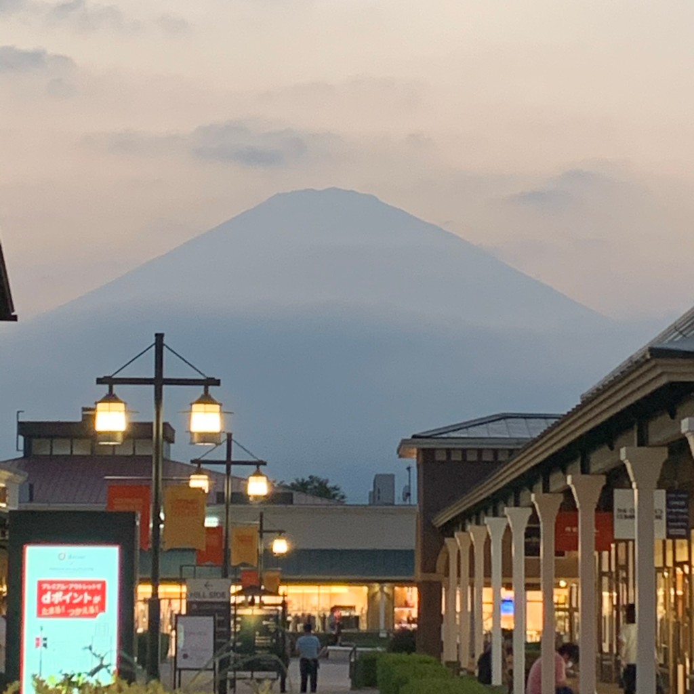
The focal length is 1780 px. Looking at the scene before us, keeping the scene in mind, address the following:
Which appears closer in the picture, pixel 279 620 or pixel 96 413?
pixel 96 413

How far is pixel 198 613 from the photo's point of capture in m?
32.6

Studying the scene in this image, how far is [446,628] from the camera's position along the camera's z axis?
50.8 metres

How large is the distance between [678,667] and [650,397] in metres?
16.8

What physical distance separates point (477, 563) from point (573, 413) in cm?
2061

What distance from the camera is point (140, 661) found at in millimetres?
35000

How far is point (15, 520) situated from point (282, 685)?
21918 mm

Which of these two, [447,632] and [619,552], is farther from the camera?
[447,632]

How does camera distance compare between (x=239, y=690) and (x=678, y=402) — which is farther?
(x=239, y=690)

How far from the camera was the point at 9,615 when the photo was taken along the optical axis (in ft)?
62.2

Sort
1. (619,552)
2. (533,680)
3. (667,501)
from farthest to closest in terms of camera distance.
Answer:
(619,552) > (533,680) > (667,501)

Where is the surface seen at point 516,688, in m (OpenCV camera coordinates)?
(2.93, 5.92, 30.83)

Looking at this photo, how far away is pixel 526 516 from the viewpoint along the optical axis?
30.9 m

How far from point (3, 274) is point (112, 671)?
261 inches

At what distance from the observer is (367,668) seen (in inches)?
1727

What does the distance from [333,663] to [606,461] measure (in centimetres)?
4963

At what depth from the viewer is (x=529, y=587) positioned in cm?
6384

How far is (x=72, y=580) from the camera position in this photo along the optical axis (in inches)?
752

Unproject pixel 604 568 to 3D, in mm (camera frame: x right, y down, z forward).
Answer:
(6016, 5178, 41531)

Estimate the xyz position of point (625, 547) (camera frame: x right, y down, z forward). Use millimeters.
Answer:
(5850, 4201, 37344)

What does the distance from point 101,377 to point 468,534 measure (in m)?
19.1

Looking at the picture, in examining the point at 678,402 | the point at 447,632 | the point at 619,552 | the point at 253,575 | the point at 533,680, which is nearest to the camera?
the point at 678,402

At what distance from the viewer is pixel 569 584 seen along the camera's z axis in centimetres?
5044
